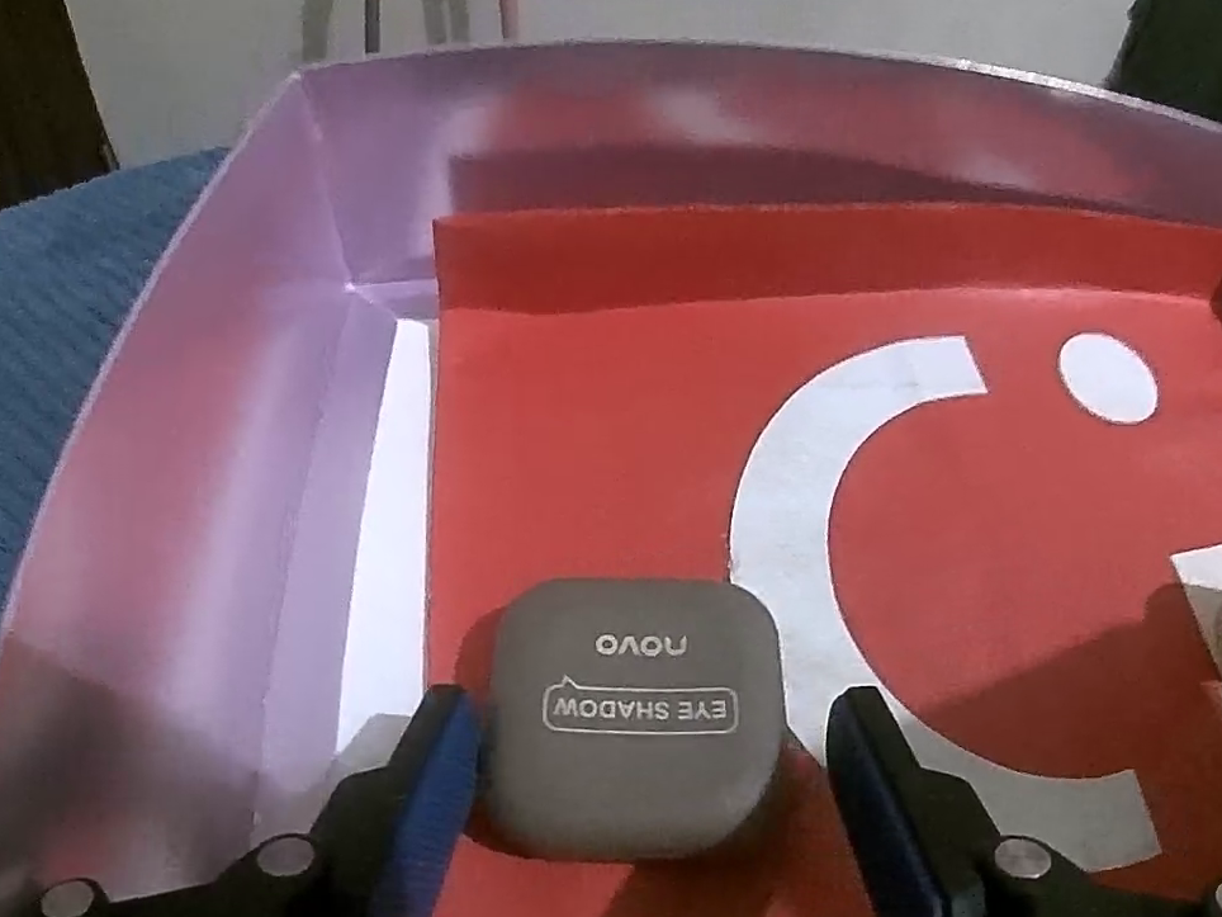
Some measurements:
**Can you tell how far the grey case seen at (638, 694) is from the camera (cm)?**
About 12.3 centimeters.

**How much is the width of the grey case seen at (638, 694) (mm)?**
About 47 millimeters.

